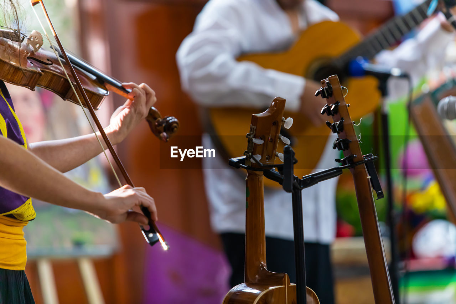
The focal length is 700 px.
Input: quick q: the guitar stand arm located at (310, 177) under 3 m from the cam? True or false?
Output: true
Input: Who's closer to the camera, pixel (258, 124) or pixel (237, 230)?
Output: pixel (258, 124)
Input: Find the distance between the metal rod located at (390, 209) and the camera.
Output: 2.61 m
Input: Pixel (20, 34) and pixel (362, 52): which is further from the camera?
Output: pixel (362, 52)
